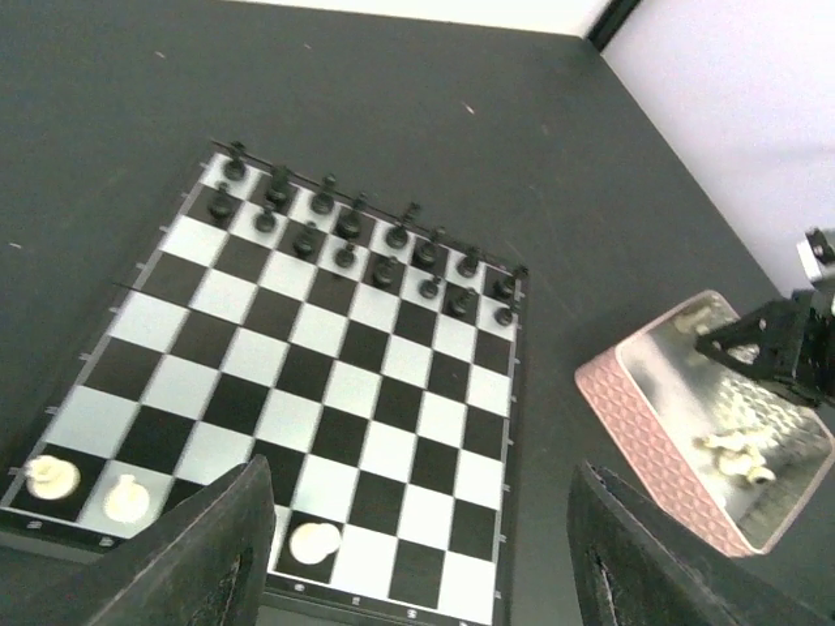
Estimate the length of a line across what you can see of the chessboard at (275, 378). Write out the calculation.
Actual span ≈ 26.5 cm
Edge pixels: (93, 334), (513, 436)
Span in the image = sqrt((513 - 93)^2 + (436 - 334)^2) = 432 px
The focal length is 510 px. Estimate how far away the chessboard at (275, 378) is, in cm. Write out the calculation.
Depth = focal length * actual span / span in the image = 510 * 26.5 / 432 = 31.3 cm
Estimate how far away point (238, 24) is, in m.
0.47
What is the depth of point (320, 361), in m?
0.32
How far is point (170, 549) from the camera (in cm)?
6.1
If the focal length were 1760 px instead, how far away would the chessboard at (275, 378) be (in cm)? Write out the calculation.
Depth = focal length * actual span / span in the image = 1760 * 26.5 / 432 = 108.0 cm
